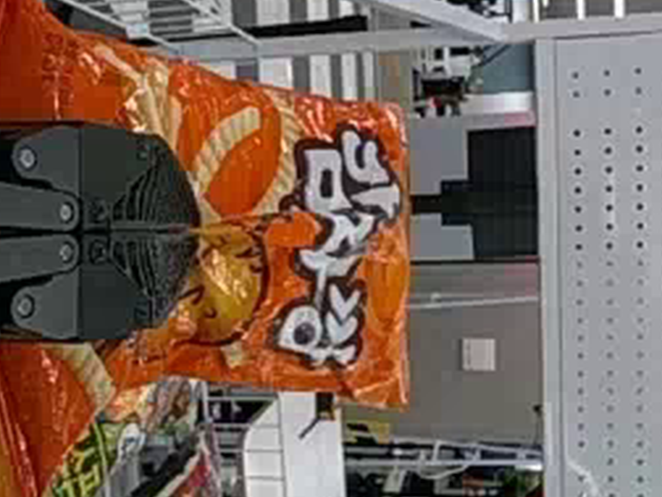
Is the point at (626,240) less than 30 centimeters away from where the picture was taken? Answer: Nope
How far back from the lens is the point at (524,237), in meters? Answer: 1.406 meters
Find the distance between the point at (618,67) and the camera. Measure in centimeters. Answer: 45.2 centimeters
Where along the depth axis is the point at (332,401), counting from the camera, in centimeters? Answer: 135.9 centimeters
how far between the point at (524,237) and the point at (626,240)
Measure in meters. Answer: 0.966 meters
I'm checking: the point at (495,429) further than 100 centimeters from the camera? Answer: Yep
